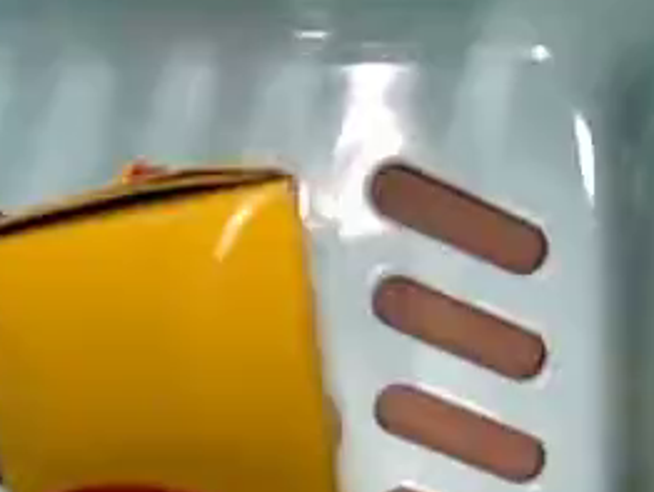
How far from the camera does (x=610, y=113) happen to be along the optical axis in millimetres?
192

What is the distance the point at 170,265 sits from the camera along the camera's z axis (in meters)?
0.096

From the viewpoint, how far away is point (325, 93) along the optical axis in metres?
0.190

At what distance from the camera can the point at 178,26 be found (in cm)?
18.1

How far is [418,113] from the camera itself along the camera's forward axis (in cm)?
19.2

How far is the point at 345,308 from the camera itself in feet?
0.632

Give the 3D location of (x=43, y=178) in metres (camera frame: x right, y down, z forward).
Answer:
(-0.054, -0.012, 0.185)

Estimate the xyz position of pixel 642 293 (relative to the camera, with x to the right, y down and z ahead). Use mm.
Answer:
(63, 10, 192)

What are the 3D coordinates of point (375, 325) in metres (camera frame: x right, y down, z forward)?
(0.010, 0.016, 0.194)

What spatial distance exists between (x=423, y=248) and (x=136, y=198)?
0.338ft

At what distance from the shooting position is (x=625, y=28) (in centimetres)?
17.8

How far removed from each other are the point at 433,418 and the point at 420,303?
0.024 metres

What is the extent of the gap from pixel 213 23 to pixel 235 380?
101mm

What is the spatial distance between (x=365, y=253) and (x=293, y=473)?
0.323 feet

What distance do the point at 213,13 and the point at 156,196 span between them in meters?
0.087

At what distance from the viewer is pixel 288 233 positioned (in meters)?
0.097

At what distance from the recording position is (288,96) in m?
0.189

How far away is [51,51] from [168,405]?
0.107m
